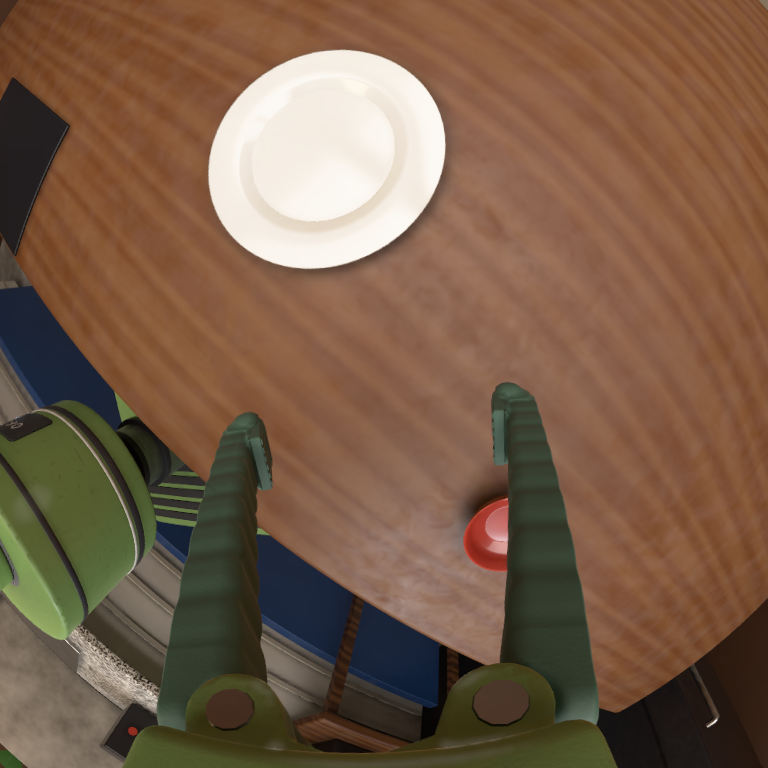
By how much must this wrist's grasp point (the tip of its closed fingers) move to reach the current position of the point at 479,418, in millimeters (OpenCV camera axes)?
(114, 12, 189)

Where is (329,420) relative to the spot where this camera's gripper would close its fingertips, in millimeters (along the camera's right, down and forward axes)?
(-62, 16, 211)

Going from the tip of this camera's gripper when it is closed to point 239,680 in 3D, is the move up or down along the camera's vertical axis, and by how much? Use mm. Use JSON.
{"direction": "down", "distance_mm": 26}

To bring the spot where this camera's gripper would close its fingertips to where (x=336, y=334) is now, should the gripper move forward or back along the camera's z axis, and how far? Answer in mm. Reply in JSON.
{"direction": "forward", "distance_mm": 184}

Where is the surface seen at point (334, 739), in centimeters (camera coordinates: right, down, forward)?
(-16.4, 117.4, 82.1)

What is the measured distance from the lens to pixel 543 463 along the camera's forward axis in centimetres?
12.9

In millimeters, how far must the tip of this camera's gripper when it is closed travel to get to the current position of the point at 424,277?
217

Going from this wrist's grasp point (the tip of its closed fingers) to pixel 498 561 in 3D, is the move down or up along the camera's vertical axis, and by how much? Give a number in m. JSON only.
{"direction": "down", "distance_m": 0.210}

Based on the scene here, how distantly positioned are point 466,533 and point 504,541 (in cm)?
7.4

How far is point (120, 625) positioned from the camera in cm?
81.6

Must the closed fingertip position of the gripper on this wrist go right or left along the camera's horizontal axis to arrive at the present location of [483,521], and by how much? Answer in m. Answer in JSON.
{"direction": "right", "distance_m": 0.131}

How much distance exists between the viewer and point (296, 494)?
18.77 inches

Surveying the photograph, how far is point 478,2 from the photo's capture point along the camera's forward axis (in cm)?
28.4

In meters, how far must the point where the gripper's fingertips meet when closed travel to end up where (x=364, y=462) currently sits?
0.232

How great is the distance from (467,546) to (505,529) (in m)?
0.058

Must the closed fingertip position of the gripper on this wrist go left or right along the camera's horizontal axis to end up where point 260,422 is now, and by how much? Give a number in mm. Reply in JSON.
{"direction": "left", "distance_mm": 73}

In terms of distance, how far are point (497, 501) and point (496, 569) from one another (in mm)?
111

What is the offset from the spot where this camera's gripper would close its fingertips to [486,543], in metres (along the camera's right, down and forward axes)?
(0.140, 0.185, 0.220)

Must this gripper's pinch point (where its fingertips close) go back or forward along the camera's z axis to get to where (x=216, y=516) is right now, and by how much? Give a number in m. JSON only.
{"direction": "back", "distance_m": 0.115}

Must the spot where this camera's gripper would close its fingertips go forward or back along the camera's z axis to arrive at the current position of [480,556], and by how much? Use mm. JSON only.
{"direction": "forward", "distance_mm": 211}
